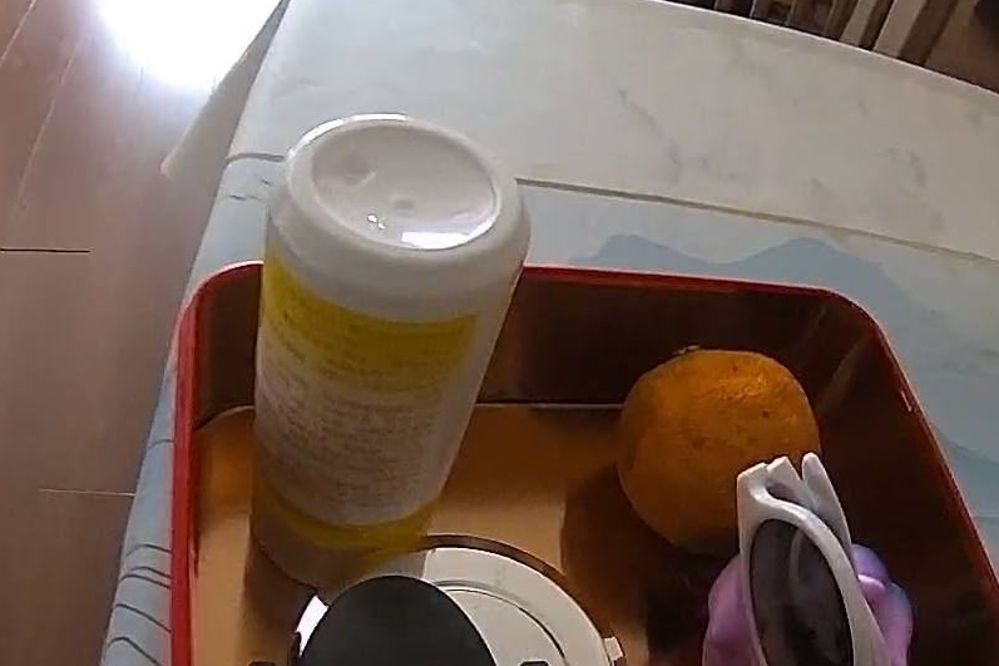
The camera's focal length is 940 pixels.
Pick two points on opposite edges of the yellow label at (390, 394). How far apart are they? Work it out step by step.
Real span ≈ 4.1 cm
Edges: (257, 386), (471, 400)
Span in pixels = √((471 − 257)² + (400 − 386)²) = 214 px
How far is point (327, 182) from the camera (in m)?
0.152
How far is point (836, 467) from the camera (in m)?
0.252
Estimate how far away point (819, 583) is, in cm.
17.6
